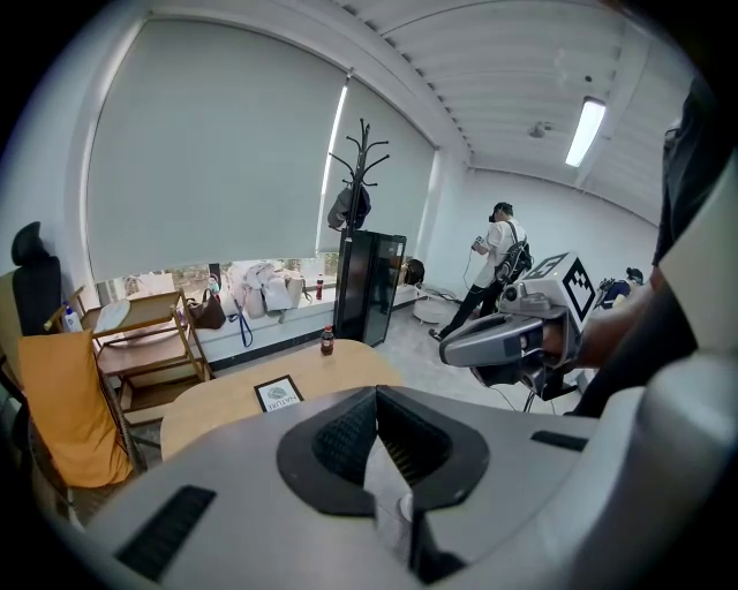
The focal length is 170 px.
[INFO] the spot at (296,175) vs the spot at (223,213) farther: The spot at (296,175)
[INFO] the spot at (293,184) vs the spot at (318,392) farther: The spot at (293,184)
[INFO] the spot at (442,333) vs the spot at (488,190) farther: The spot at (488,190)
[INFO] line length the spot at (307,266) to the spot at (296,175): 84 centimeters
[INFO] depth to the spot at (307,266): 167 centimeters
[INFO] the spot at (223,213) → the spot at (318,392) length: 123 centimeters
